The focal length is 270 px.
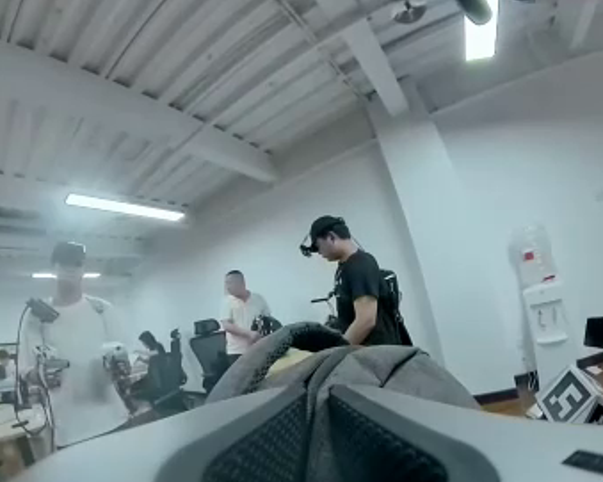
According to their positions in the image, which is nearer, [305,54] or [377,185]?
[305,54]

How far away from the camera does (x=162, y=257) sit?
14.205 ft

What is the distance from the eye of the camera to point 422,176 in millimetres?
2272

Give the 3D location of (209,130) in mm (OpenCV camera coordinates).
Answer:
(-892, -1057, 2425)

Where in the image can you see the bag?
(367, 370)

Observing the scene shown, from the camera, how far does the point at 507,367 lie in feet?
6.001

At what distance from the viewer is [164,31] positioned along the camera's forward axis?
1.435 m

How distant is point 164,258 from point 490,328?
15.128ft

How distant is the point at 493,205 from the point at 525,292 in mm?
797

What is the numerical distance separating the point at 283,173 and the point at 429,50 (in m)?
2.052

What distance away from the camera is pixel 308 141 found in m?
3.091

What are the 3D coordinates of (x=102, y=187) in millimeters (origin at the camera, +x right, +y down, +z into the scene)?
(-2466, -664, 2904)

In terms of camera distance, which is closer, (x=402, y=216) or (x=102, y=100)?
(x=102, y=100)

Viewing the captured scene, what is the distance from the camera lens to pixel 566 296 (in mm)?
1660

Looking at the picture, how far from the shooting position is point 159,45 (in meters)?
1.527

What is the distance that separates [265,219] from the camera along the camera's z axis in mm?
3339

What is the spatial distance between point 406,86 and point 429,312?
2.260 m

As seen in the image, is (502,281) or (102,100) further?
(502,281)
